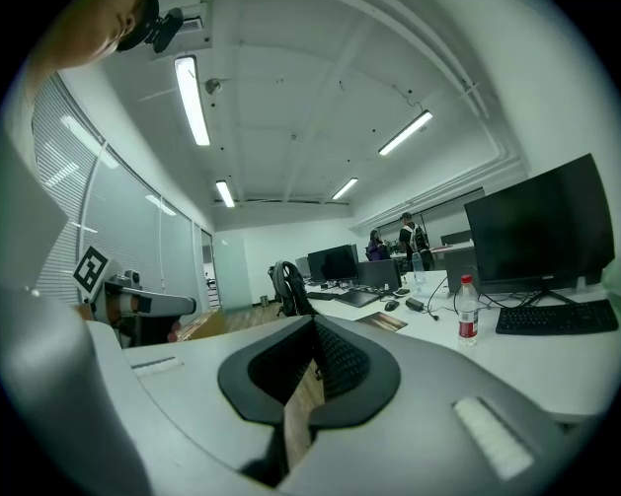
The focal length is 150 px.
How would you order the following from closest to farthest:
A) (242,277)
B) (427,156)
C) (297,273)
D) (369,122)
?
(297,273)
(369,122)
(427,156)
(242,277)

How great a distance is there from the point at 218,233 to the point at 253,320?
284.7cm

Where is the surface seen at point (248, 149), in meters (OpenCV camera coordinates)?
(-1.337, -2.099, 2.675)

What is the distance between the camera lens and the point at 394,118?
2041mm

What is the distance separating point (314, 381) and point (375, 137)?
4.18 m

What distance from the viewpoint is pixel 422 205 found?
10.420 feet

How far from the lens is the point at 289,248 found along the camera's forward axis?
483.7 cm

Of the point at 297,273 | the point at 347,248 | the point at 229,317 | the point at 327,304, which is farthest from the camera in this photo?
the point at 229,317

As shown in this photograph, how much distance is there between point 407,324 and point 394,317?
4.34 inches

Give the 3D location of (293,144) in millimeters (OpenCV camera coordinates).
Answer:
(-359, -2175, 2715)

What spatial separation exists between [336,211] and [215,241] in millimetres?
4451

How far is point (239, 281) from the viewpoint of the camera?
13.493ft

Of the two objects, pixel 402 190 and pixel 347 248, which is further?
pixel 402 190

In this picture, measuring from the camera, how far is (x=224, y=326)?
276.6cm

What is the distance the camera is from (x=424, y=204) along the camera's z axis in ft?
10.10

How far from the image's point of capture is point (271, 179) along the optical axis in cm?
397.6

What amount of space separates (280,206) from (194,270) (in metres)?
3.42

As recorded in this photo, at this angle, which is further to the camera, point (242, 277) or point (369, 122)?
point (242, 277)

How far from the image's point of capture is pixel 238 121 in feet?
6.40

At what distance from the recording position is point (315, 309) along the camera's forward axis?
44.58 inches

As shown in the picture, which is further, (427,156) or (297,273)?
(427,156)

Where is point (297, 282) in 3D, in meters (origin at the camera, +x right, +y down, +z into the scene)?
(-0.108, 0.291, 1.231)

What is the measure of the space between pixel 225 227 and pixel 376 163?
15.907ft
